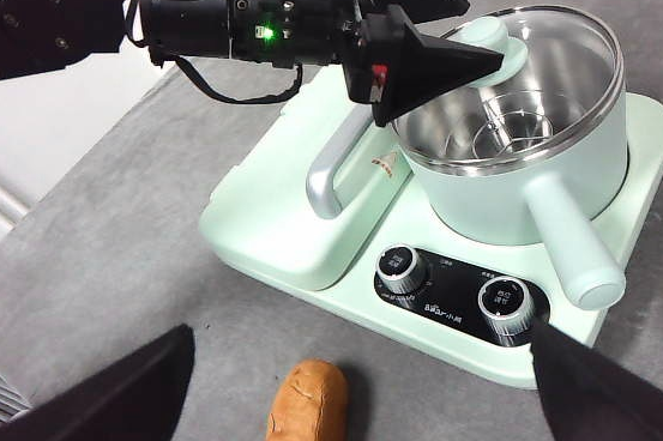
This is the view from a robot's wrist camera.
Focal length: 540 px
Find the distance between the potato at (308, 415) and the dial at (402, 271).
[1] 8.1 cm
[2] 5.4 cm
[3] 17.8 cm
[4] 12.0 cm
4
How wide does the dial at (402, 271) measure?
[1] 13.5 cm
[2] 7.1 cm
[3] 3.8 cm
3
